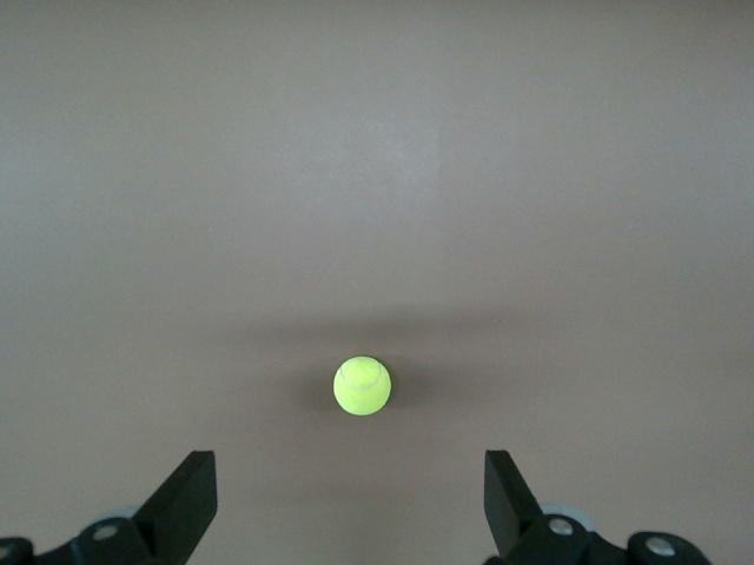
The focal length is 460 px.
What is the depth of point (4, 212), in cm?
53.2
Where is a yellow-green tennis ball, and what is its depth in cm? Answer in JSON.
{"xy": [362, 379], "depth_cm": 49.5}
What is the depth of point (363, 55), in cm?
50.1
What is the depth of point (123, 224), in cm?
53.2
